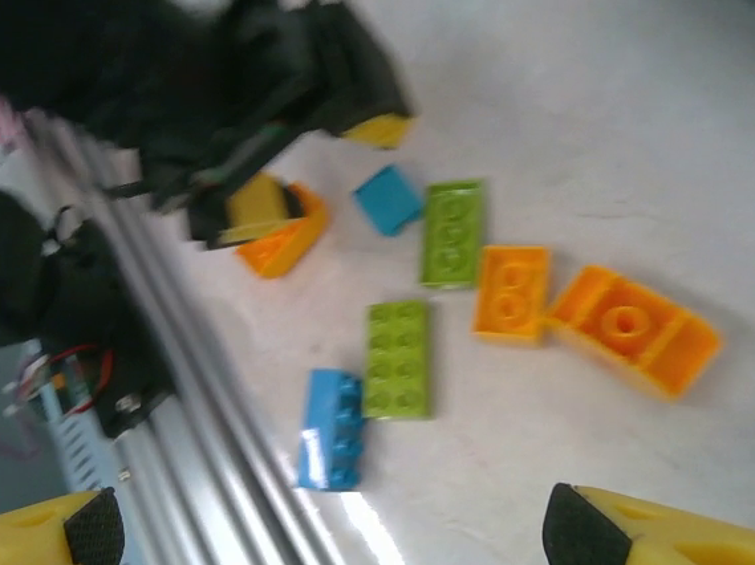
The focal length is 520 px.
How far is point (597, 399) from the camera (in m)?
0.247
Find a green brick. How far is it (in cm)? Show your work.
Pixel: (397, 391)
Edges: (396, 303), (396, 418)
Size in pixels = 418 - 303 = 115 px
True size: about 6.3 cm
Depth = focal length * true size / size in pixels = 520 * 6.3 / 115 = 28.5 cm
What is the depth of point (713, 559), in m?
0.070
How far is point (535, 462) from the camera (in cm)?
25.2
